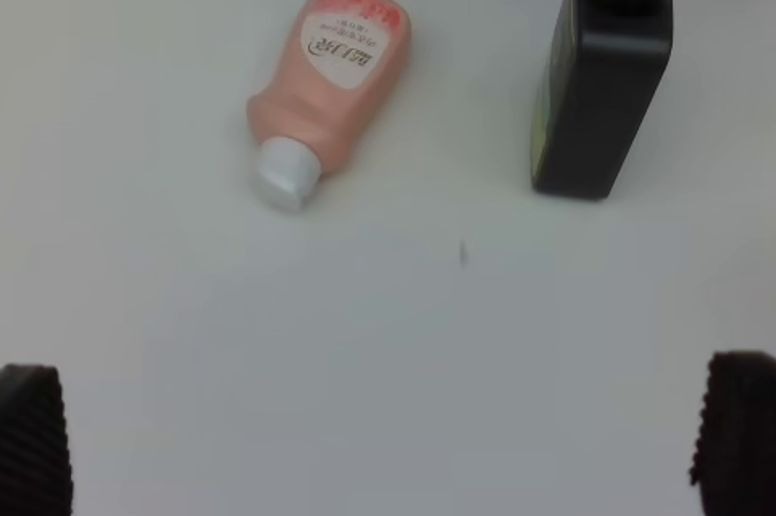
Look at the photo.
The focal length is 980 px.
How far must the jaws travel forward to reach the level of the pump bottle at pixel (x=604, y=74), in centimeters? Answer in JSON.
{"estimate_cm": 23.6}

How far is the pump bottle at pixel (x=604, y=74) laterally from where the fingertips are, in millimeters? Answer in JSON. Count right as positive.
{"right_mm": 88}

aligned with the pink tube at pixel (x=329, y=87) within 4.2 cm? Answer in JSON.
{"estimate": false}

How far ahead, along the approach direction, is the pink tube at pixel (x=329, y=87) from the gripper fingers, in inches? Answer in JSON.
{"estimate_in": 11.9}

